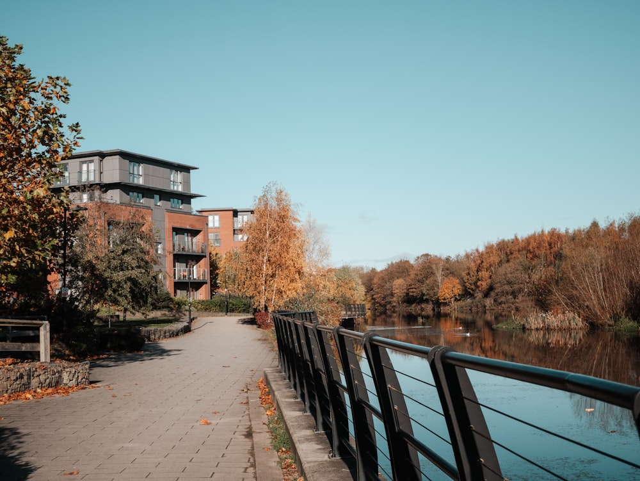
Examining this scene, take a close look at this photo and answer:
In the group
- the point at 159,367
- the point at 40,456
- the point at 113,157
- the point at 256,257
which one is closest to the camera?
the point at 40,456

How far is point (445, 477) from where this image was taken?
9586 mm

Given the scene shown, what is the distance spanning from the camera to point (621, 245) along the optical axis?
142 feet

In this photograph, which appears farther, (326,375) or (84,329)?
(84,329)

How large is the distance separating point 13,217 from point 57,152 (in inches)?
82.6

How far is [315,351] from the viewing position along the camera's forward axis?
21.0ft

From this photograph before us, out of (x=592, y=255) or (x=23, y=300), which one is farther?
(x=592, y=255)

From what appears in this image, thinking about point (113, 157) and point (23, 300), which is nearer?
point (23, 300)

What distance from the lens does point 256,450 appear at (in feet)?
22.7

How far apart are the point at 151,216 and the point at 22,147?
157ft

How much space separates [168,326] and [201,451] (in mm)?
25919

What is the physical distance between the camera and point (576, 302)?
4456 centimetres

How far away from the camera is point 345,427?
5.52m

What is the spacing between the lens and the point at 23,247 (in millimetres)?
13289

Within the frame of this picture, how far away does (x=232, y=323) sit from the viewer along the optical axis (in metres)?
42.2

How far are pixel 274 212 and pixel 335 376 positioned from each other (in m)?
34.9

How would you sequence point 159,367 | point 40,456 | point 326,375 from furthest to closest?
point 159,367 → point 40,456 → point 326,375

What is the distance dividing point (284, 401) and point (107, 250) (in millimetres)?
22104

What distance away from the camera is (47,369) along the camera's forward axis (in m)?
12.0

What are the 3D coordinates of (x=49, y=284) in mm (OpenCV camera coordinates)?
(-8170, 1334, 19109)

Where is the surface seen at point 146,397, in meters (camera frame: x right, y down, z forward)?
(-3.12, 2.81, 11.35)

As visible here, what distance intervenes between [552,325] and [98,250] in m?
30.5

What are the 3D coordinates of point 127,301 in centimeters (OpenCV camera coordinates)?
(-821, 259, 2691)
